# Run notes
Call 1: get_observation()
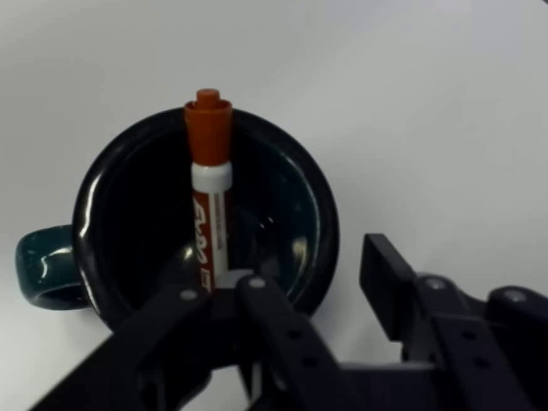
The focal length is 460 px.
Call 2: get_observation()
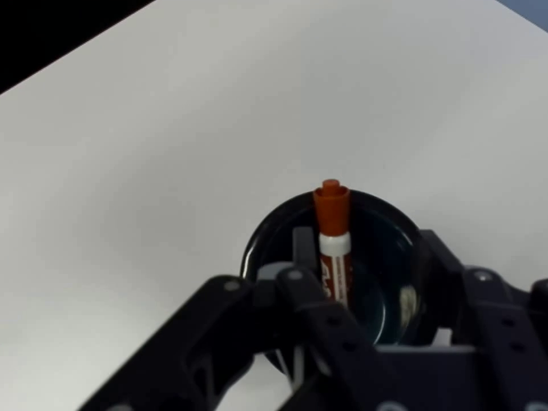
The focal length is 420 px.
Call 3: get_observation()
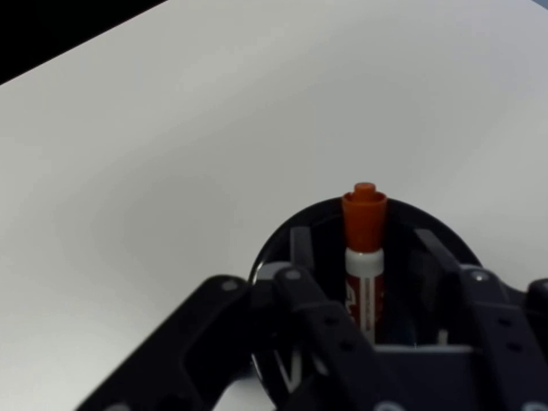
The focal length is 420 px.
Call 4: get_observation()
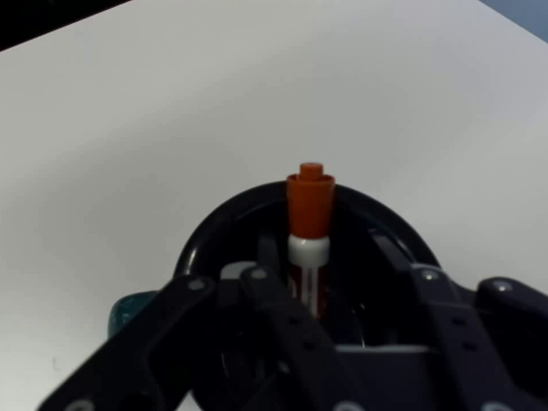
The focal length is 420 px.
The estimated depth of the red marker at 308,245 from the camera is 160 millimetres.
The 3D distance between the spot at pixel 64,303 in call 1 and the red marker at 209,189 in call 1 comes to 89 millimetres.
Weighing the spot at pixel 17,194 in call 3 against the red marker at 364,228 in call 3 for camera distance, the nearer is the red marker at 364,228 in call 3.
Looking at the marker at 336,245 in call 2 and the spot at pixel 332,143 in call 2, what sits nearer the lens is the marker at 336,245 in call 2.
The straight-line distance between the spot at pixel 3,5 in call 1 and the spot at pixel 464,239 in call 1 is 334 millimetres.
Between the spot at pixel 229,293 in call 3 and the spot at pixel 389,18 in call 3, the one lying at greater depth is the spot at pixel 389,18 in call 3.
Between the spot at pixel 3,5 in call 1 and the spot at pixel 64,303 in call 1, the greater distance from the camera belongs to the spot at pixel 3,5 in call 1.
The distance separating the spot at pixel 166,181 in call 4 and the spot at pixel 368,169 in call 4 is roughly 140 millimetres.
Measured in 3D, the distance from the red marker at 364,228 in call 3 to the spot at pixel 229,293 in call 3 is 74 millimetres.
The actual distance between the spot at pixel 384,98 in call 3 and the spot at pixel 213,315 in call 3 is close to 273 millimetres.
